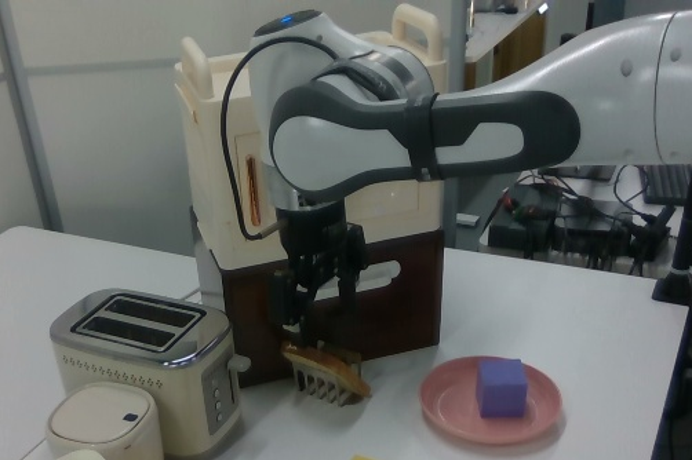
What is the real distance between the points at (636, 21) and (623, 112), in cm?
7.3
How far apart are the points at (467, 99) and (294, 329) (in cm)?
36.2
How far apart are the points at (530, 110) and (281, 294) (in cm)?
35.0
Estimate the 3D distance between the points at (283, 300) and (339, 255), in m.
0.09
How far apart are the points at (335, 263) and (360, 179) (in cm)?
23.3
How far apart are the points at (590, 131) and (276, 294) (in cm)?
37.6
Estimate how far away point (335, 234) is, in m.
0.88
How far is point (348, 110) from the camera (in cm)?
67.6
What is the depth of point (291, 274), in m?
0.90
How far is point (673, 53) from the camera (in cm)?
57.9
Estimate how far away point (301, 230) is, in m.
0.88
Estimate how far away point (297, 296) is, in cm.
92.2
